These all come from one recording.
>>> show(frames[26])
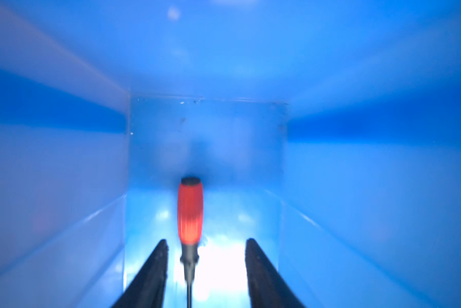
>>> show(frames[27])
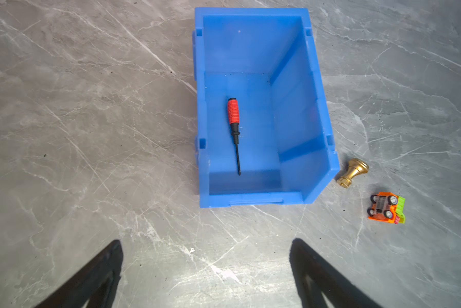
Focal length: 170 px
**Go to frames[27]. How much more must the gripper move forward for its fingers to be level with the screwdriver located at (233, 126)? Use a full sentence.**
The forward offset of the screwdriver located at (233, 126) from the gripper's fingertips along the gripper's axis is 0.221 meters.

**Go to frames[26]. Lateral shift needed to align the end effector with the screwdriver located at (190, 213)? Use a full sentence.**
The horizontal offset in the image from the tool tip to the screwdriver located at (190, 213) is 0.012 meters left.

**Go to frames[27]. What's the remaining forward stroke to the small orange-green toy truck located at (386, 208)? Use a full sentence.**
Depth-wise, along the approach, the small orange-green toy truck located at (386, 208) lies in front of the fingers by 0.141 meters.

